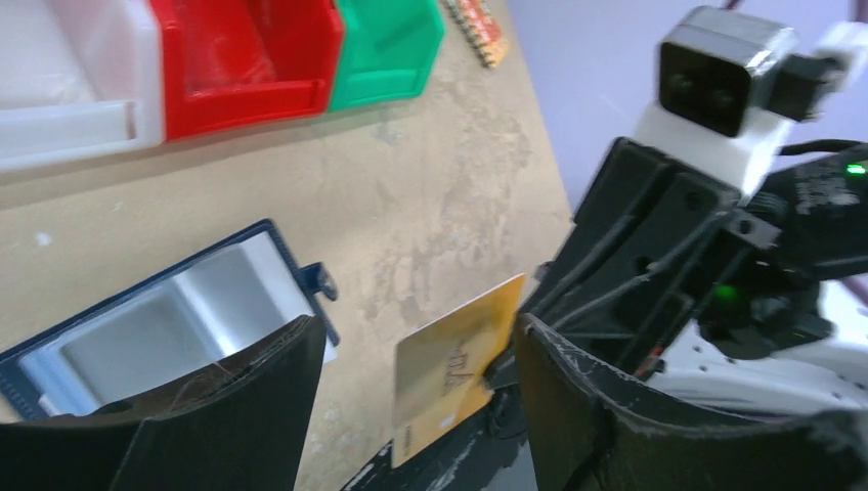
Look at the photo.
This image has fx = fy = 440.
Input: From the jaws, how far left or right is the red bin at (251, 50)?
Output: The left/right gap between the gripper fingers and the red bin at (251, 50) measures 0.133 m left.
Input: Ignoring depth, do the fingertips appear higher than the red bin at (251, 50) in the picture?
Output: No.
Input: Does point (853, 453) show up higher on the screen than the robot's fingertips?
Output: No.
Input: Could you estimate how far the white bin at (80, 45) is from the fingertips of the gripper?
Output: The Euclidean distance from the gripper fingertips to the white bin at (80, 45) is 0.246 m.
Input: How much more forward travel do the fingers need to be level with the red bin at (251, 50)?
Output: Depth-wise, along the approach, the red bin at (251, 50) lies in front of the fingers by 0.246 m.
